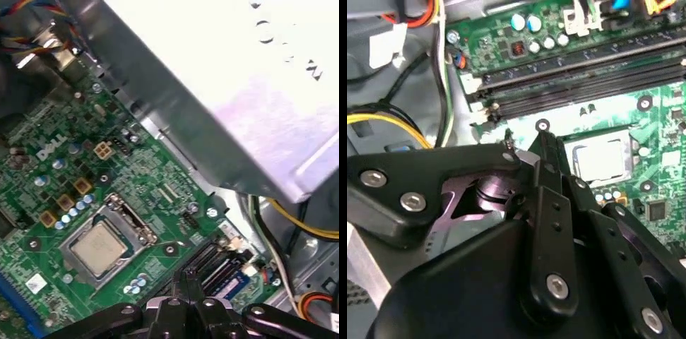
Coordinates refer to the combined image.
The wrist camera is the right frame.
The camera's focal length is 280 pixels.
the point at (674, 93) compared to the point at (635, 222), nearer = point at (635, 222)
depth at the point at (544, 217) (meters) = 0.085
the point at (544, 217) to the pale square at pixel (602, 160) straight line (meters) = 0.147
far object the pale square at pixel (602, 160) vs the point at (472, 113) = pale square at pixel (602, 160)
the point at (635, 222) → the point at (643, 38) length (meters) = 0.117
dist the point at (617, 284) to the point at (415, 52) (meters) = 0.193
dist the point at (674, 93) to the point at (472, 113) (meters) = 0.141
